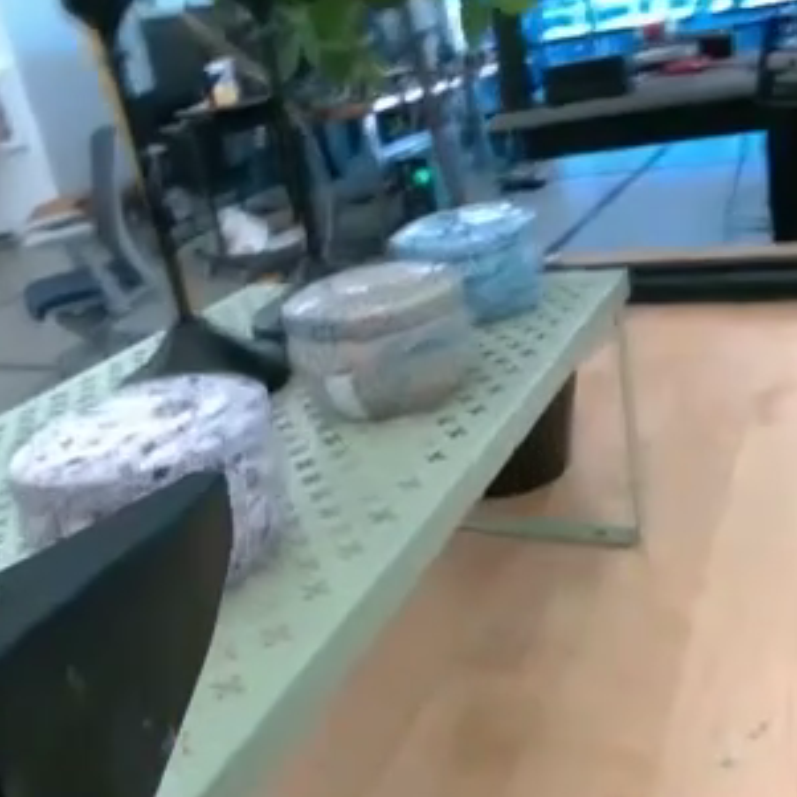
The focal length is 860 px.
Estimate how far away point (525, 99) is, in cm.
116.7
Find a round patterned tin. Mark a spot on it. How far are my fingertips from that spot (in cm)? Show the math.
Where the fingertips would meet: at (523, 495), depth ≈ 11.0 cm
Round patterned tin: at (176, 427), depth ≈ 19.0 cm
Forward = object depth − fingertip depth = 19.0 − 11.0 = 8.0 cm
Right of the fingertips ≈ -7.0 cm
Down from the fingertips ≈ -0.1 cm
Straight-line distance = √(forward² + right² + down²) = √(8.0² + (-7.0)² + (-0.1)²) = 10.6 cm
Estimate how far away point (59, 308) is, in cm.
345.5
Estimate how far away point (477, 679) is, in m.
0.355
